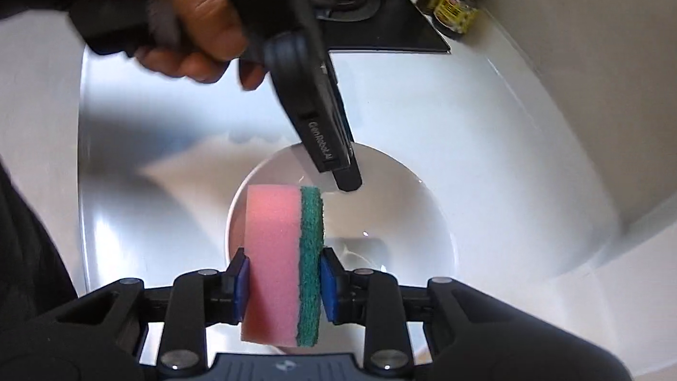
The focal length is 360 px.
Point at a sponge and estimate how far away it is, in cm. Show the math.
Position in the image: (283, 216)
Edge pixels: (279, 345), (286, 185)
Span in the image = √((286 - 279)² + (345 - 185)²) = 160 px
Real span ≈ 6.5 cm
Distance from the camera = focal length × real span / span in the image = 360 × 6.5 / 160 = 14.6 cm
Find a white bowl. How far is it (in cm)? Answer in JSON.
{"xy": [390, 225], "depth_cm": 28.5}
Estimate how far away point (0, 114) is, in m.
1.191
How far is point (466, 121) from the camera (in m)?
0.421
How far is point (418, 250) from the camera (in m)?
0.269
